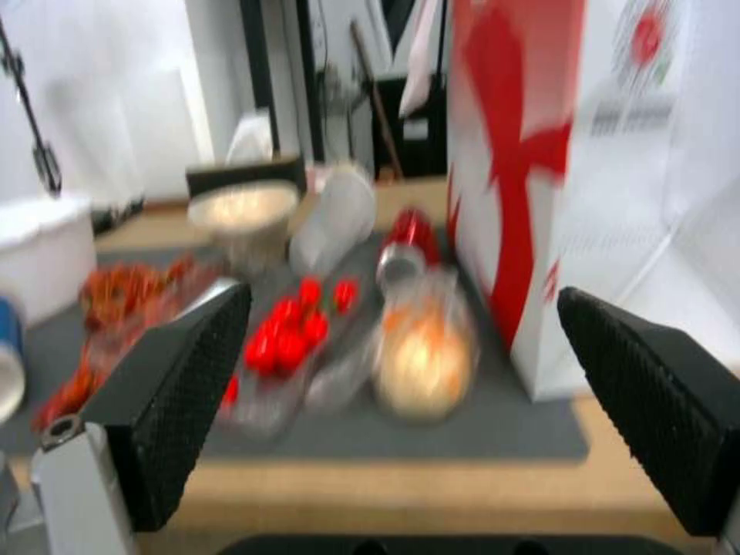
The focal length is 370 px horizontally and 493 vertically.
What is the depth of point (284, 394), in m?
0.30
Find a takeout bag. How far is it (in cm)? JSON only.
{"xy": [594, 137], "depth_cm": 23.4}
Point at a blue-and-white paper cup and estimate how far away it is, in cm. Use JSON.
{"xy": [11, 326], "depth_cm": 37.1}
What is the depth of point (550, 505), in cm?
22.7
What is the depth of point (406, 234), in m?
0.47
